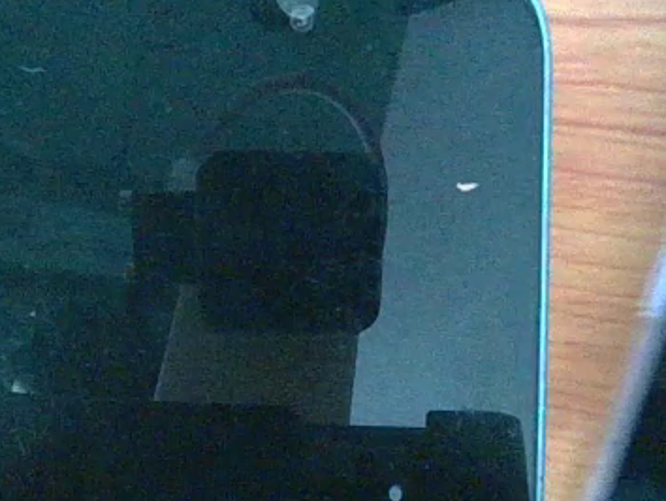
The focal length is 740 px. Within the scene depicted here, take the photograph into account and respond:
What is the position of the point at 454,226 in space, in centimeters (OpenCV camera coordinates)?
(1.4, -0.3, 8.9)

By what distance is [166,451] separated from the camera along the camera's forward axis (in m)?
0.085

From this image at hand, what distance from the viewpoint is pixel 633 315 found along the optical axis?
14.5 cm

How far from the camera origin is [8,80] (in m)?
0.084

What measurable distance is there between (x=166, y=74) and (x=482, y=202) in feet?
0.130

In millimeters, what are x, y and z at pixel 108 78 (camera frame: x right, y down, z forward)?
(-26, -20, 85)

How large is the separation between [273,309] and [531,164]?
34mm

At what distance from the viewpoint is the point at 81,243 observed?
0.084m

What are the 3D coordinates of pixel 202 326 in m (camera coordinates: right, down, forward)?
(-0.016, 0.009, 0.086)

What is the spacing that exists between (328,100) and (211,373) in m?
0.035

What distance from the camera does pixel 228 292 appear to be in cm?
8.6

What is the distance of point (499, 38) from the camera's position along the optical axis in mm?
90

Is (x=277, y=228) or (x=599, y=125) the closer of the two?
(x=277, y=228)

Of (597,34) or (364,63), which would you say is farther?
(597,34)

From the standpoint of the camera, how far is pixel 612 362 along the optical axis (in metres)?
0.146

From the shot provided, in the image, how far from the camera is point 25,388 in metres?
0.083

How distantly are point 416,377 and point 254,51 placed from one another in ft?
0.140

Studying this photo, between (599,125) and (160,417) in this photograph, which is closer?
(160,417)

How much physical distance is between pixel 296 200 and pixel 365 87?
1.5cm

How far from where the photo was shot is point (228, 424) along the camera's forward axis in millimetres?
86

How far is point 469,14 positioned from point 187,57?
33mm
